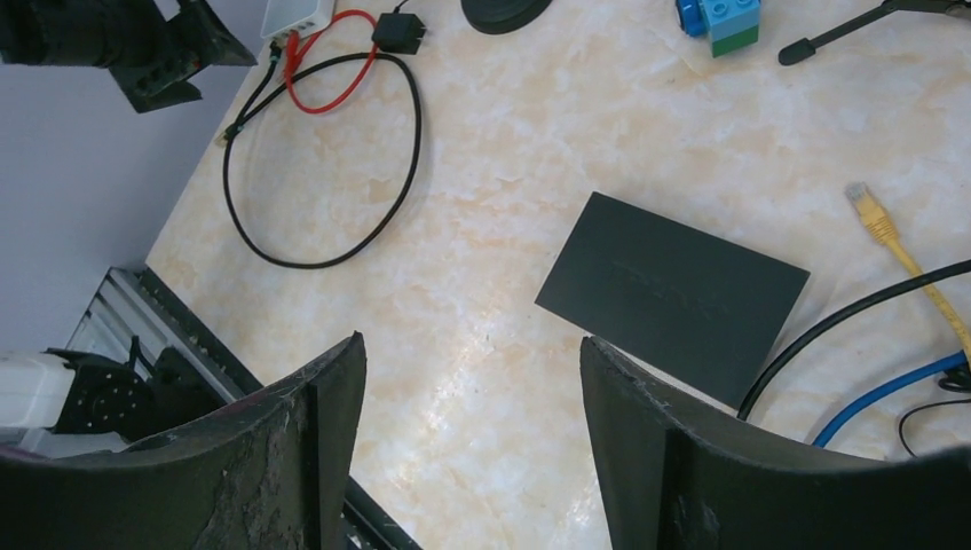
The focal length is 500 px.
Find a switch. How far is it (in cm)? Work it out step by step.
Pixel: (675, 292)
Edge pixels: (568, 239), (774, 342)
Size in pixels = sqrt((774 - 568)^2 + (342 - 239)^2) = 230 px
Actual size: about 15.6 cm
Depth = focal length * actual size / size in pixels = 500 * 15.6 / 230 = 33.9 cm
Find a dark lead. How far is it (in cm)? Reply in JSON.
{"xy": [825, 327], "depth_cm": 30.2}
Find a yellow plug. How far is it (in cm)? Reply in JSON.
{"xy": [867, 206], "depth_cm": 31.6}
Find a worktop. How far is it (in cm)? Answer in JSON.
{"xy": [515, 172], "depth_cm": 45.1}
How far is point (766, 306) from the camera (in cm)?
31.5
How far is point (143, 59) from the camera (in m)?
0.46
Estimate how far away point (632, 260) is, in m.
0.36
